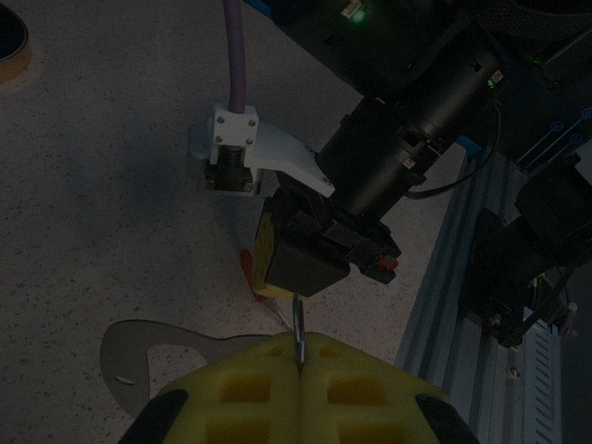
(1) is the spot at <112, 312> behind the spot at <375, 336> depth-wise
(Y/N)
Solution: N
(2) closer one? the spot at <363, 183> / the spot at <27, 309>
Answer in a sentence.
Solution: Of the spot at <363, 183> and the spot at <27, 309>, nearest the camera position is the spot at <363, 183>.
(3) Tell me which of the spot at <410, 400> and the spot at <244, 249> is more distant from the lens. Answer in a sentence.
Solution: Of the spot at <410, 400> and the spot at <244, 249>, the one farther from the camera is the spot at <244, 249>.
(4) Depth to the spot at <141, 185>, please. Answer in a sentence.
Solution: The spot at <141, 185> sits 32 cm from the camera.
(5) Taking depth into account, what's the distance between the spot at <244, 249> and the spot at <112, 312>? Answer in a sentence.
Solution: A string stretched from the spot at <244, 249> to the spot at <112, 312> would measure 11 cm.
